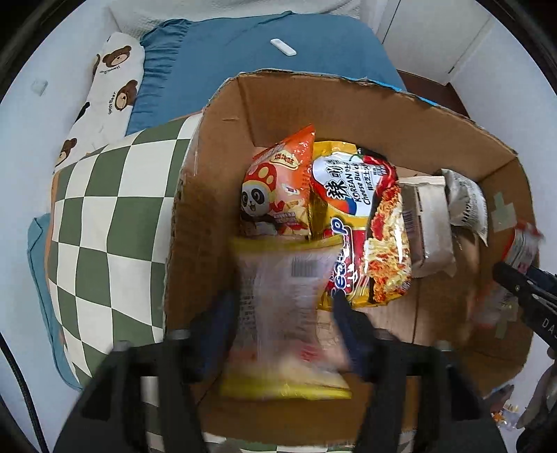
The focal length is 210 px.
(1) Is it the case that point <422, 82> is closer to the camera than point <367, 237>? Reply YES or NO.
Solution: NO
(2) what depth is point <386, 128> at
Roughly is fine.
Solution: about 16 cm
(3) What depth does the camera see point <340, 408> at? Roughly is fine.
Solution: about 11 cm
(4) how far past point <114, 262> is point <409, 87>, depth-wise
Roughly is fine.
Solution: about 88 cm
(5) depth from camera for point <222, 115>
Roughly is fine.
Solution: about 14 cm
